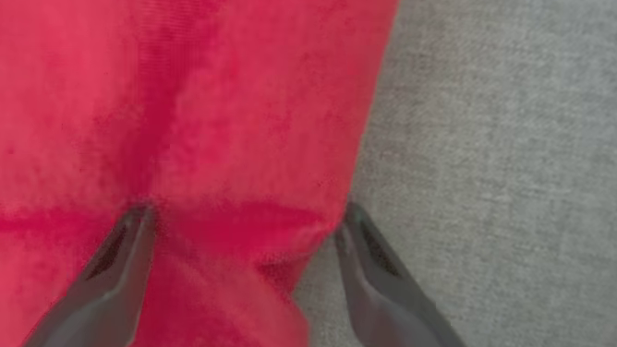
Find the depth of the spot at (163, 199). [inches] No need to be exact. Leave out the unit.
4

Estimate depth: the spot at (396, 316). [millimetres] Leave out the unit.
78

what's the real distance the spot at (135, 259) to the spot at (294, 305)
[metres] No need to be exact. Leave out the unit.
0.04

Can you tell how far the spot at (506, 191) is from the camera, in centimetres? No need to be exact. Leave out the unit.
10

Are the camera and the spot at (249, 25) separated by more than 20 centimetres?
no

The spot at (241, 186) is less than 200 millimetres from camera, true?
yes

